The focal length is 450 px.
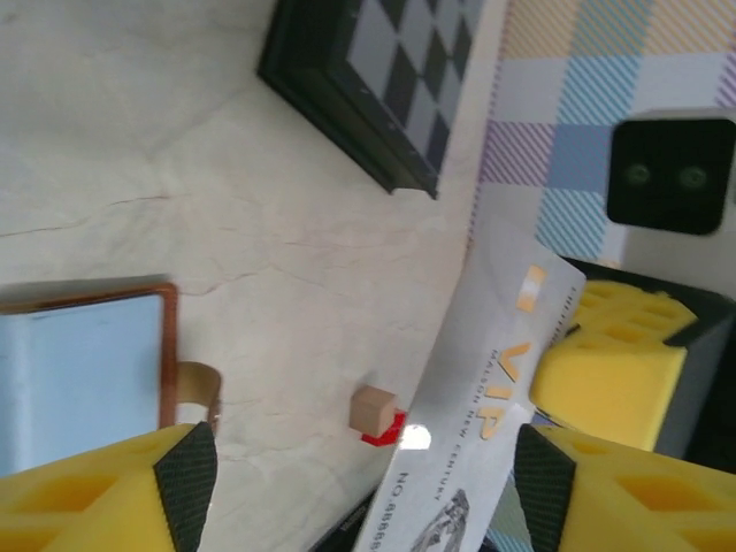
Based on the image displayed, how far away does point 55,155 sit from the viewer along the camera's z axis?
0.154 metres

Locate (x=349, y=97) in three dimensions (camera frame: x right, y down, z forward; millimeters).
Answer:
(-6, -92, 230)

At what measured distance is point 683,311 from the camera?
0.139 metres

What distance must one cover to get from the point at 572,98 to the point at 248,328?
570 millimetres

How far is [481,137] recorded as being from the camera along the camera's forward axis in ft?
1.901

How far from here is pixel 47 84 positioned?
0.485 ft

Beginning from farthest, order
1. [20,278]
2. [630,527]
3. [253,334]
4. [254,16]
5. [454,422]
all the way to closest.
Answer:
[253,334], [254,16], [20,278], [454,422], [630,527]

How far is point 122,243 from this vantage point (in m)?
0.182

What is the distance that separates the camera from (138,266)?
0.190 m

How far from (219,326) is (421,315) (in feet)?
1.019

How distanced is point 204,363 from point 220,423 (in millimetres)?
54

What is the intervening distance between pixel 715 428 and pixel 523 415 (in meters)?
0.079

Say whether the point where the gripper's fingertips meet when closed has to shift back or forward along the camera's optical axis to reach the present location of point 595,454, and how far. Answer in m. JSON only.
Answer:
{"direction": "back", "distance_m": 0.019}

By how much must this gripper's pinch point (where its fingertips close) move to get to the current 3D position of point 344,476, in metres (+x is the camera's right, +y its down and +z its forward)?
(-0.016, 0.148, 0.322)

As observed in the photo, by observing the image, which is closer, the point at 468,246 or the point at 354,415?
the point at 354,415

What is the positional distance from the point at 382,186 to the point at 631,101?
0.425 metres

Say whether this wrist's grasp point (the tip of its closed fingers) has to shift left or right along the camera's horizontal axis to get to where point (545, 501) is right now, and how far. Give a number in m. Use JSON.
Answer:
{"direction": "right", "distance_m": 0.032}

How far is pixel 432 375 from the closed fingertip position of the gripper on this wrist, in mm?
21

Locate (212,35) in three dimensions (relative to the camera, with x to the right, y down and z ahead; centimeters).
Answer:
(-6.6, -10.8, 19.9)

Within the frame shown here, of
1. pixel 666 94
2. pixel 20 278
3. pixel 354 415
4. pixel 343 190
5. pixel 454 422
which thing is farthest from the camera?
pixel 666 94

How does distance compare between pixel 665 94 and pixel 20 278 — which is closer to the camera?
pixel 20 278

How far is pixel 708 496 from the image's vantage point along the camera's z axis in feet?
0.204

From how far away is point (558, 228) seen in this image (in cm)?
63.0

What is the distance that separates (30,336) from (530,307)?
0.515 feet

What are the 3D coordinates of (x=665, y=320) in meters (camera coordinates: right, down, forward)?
(0.091, 0.013, 0.135)

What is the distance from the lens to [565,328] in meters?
0.124

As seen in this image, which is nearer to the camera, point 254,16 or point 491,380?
point 491,380
